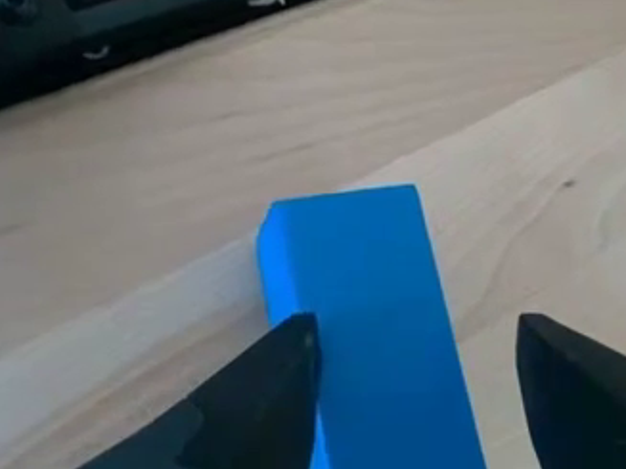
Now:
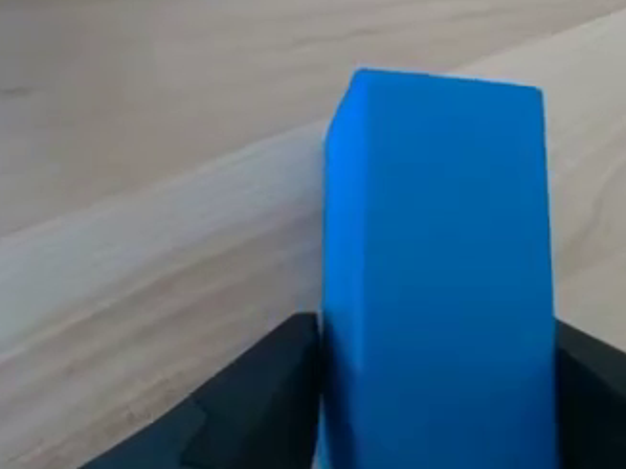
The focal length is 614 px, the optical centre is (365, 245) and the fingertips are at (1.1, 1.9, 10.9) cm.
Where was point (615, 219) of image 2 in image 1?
[513, 281]
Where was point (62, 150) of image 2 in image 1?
[52, 272]
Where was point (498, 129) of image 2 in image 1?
[390, 226]
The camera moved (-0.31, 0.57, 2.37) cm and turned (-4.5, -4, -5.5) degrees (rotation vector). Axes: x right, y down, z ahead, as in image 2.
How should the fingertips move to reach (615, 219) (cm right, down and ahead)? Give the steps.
Same point in image 1: (513, 281)
Lens distortion: small
Corrected for the turn = (513, 281) rotated by (4.5, 4, 5.5) degrees = (557, 249)
Parallax in x = 557 - 615 = -58 px
Pixels from centre = 557 - 365 = 192 px
Depth = (focal length * move right - pixels from centre * move ahead) / parallax = (614 * (-0.31) - 192 * 2.37) / (-58) = (-190.34 - 455.04) / (-58) = -645.38 / (-58) = 11.1 cm
Right of the camera = (x - centre x) * depth / focal length = (615 - 365) * 11.1 / 614 = 4.5 cm
Down from the camera = (y - centre y) * depth / focal length = (219 - 245) * 11.1 / 614 = -0.5 cm
Offset = (right, down, depth) - fingertips = (4.5, -0.5, 11.1) - (1.1, 1.9, 10.9) = (3.4, -2.4, 0.2) cm
Between the fingers? no
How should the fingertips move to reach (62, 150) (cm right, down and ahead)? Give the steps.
Same point in image 1: (52, 272)
Lens distortion: small
Corrected for the turn = (52, 272) rotated by (4.5, 4, 5.5) degrees = (105, 197)
Parallax in y = 197 - 150 = 47 px
Pixels from centre = 197 - 245 = -48 px
Depth = (focal length * move down - pixels from centre * move ahead) / parallax = (614 * 0.57 - (-48) * 2.37) / 47 = (349.98 - (-113.76)) / 47 = 463.74 / 47 = 9.9 cm
Right of the camera = (x - centre x) * depth / focal length = (62 - 365) * 9.9 / 614 = -4.9 cm
Down from the camera = (y - centre y) * depth / focal length = (150 - 245) * 9.9 / 614 = -1.5 cm
Offset = (right, down, depth) - fingertips = (-4.9, -1.5, 9.9) - (1.1, 1.9, 10.9) = (-6.0, -3.4, -1.0) cm
Between the fingers? no
